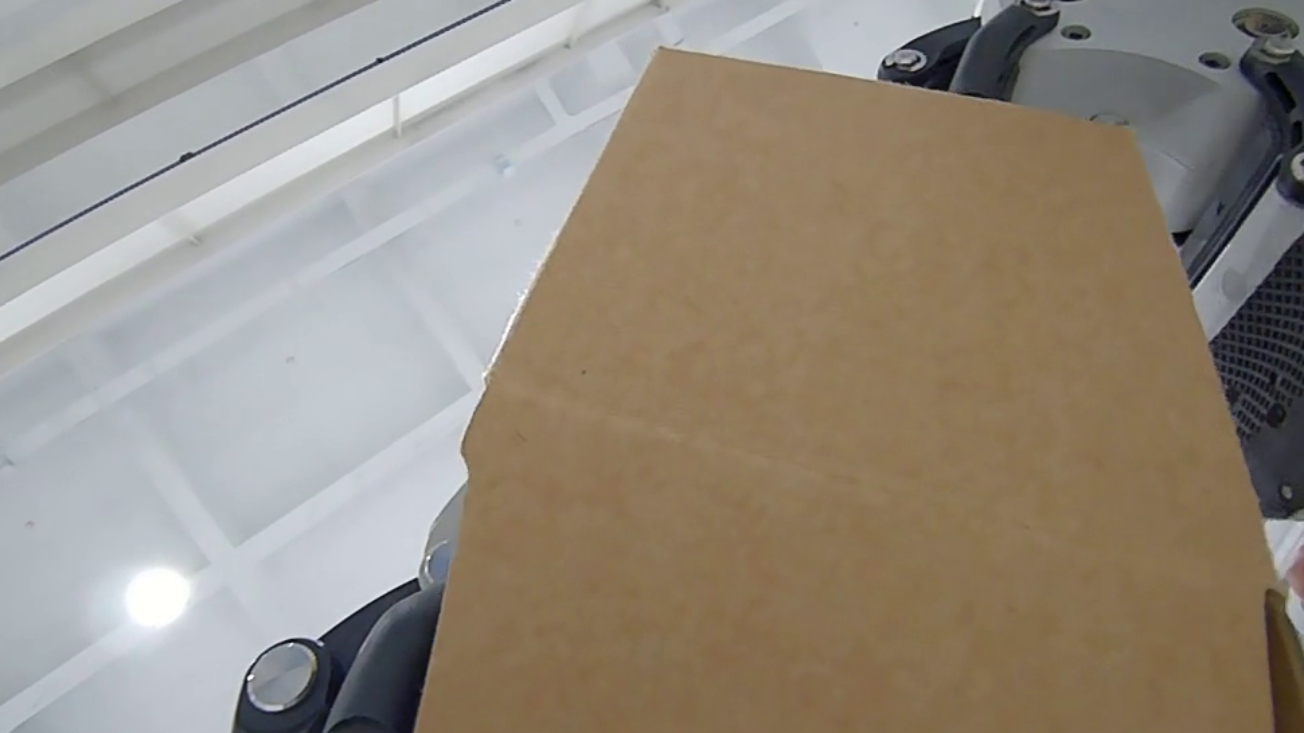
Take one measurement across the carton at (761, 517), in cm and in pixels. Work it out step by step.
Actual size: about 7.7 cm
Edge pixels: (465, 461), (1282, 616)
Apparent size = sqrt((1282 - 465)^2 + (616 - 461)^2) = 832 px
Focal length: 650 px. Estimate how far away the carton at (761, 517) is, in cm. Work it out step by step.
Depth = focal length * actual size / apparent size = 650 * 7.7 / 832 = 6.0 cm
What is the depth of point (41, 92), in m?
2.738
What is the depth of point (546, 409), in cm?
6.4
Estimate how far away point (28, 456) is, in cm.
315.2
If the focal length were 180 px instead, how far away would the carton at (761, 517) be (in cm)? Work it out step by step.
Depth = focal length * actual size / apparent size = 180 * 7.7 / 832 = 1.7 cm
